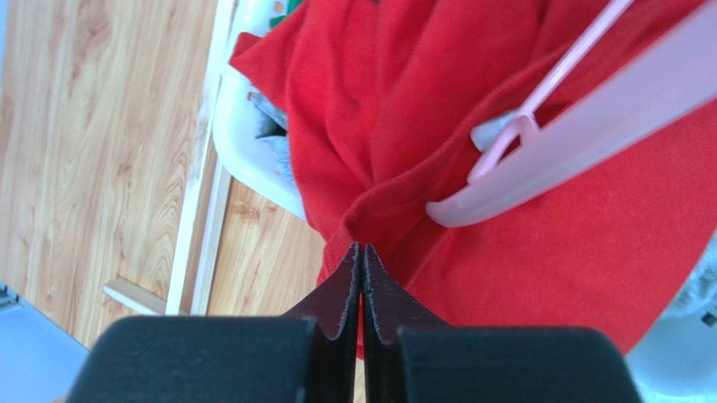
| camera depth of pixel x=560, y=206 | 15.8cm |
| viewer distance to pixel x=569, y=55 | 13.7cm |
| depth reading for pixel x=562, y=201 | 15.8cm |
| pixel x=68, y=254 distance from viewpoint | 49.9cm |
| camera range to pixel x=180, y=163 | 40.5cm |
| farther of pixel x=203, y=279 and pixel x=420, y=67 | pixel x=203, y=279 |
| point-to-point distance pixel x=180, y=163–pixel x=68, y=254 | 25.3cm |
